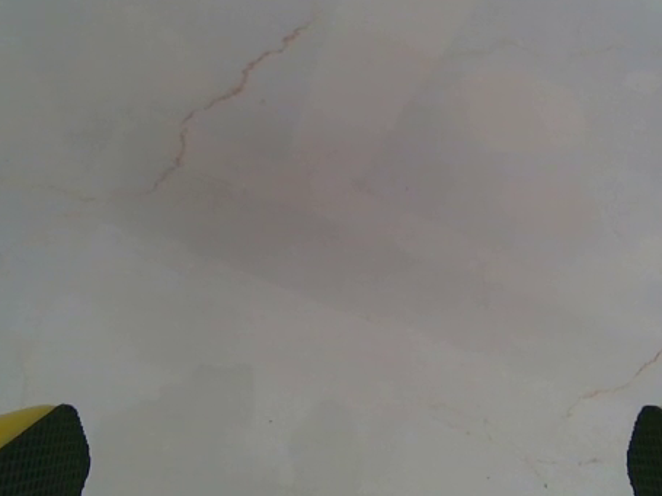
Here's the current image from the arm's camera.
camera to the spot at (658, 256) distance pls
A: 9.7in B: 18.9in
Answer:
A
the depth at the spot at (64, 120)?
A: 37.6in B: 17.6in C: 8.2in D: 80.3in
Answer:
C
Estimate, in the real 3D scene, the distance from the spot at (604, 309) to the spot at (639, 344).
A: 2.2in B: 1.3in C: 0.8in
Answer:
C
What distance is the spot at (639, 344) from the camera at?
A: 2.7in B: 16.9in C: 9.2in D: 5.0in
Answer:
C
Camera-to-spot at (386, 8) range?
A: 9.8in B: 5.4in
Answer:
A
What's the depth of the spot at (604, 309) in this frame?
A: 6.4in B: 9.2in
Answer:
B
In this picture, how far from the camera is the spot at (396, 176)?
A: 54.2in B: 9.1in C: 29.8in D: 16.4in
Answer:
B
